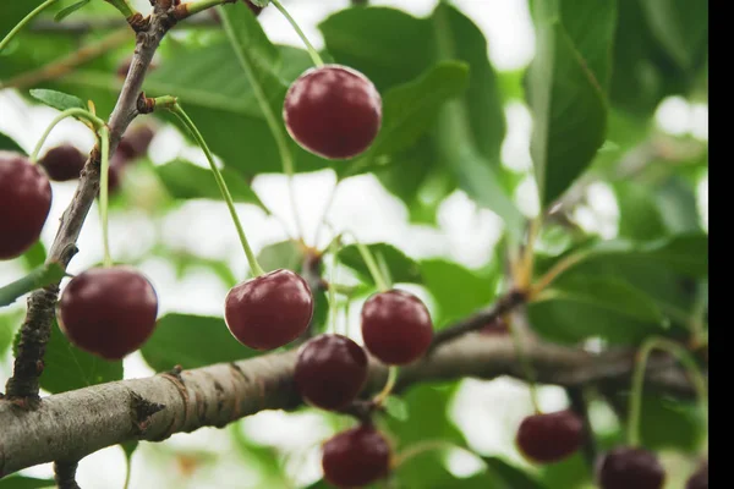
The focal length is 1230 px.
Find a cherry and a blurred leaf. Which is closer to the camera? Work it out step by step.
Cherry: pixel (108, 311), depth ≈ 22.3 cm
Blurred leaf: pixel (562, 105), depth ≈ 35.7 cm
Comparison: 22.3 < 35.7
Answer: cherry
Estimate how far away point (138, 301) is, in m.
0.226
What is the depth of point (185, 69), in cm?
38.7
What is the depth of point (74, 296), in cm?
22.4
